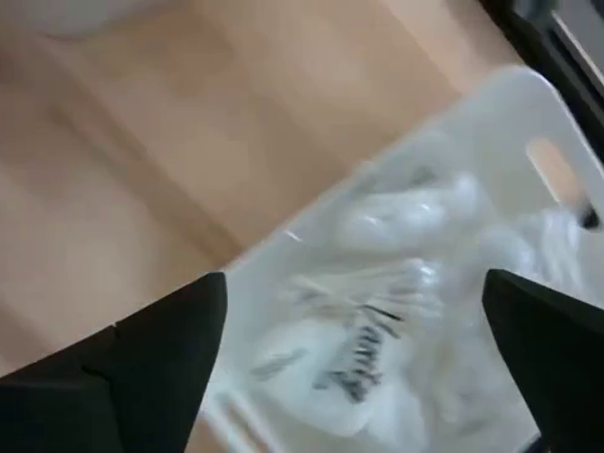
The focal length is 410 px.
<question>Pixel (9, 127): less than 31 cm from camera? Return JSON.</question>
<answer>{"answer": true}</answer>
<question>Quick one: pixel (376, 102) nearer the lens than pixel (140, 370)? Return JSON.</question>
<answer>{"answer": false}</answer>
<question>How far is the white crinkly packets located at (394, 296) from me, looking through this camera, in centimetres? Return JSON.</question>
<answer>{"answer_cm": 21.8}</answer>
